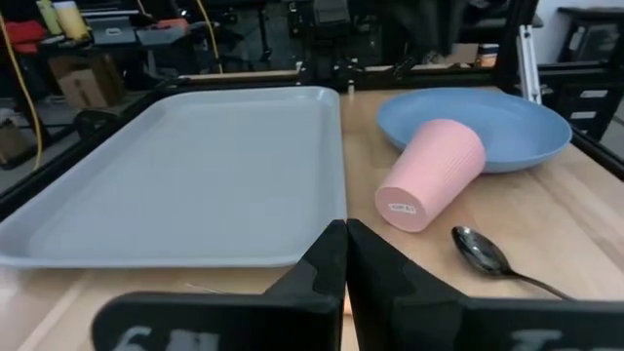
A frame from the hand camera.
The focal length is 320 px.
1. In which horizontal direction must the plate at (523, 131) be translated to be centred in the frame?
left
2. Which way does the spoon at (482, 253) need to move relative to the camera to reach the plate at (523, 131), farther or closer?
farther
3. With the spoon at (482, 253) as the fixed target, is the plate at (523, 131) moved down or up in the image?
down
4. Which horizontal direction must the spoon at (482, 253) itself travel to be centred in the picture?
left
